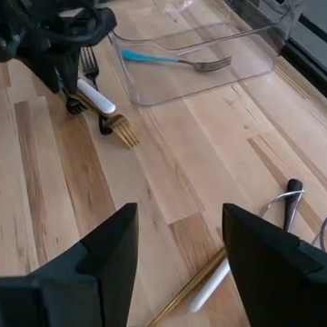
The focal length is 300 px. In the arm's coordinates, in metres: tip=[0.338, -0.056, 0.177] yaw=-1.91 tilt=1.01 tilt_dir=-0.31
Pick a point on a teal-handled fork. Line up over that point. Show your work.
Teal-handled fork: pixel (174, 60)
Where the gripper would land: (178, 313)
Gap right in the picture ≈ 0.008 m
Gap up in the picture ≈ 0.355 m
Picture right, in the arm's axes = (cos(yaw), sin(yaw)) = (cos(-1.91), sin(-1.91)) = (-0.333, -0.943)
Picture up, in the arm's axes = (-sin(yaw), cos(yaw)) = (0.943, -0.333)
Move = gap right * picture right + gap up * picture up = 0.008 * (-0.333, -0.943) + 0.355 * (0.943, -0.333) = (0.332, -0.126) m
New position = tip + move = (0.338, -0.056) + (0.332, -0.126) = (0.670, -0.182) m
Length of the move = sqrt(0.332^2 + (-0.126)^2) = 0.355 m
Lined up already (within 0.02 m)? 0.355 >= 0.02, so no
